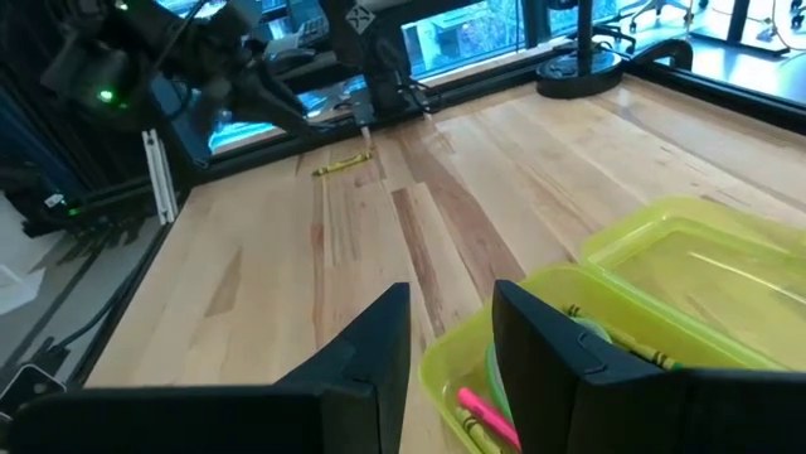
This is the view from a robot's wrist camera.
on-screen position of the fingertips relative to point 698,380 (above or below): above
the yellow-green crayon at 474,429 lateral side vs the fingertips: right
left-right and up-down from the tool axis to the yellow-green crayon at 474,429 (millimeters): right by 27 and down by 141
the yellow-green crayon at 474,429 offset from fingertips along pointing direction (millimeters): 88
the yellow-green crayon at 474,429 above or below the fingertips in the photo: below
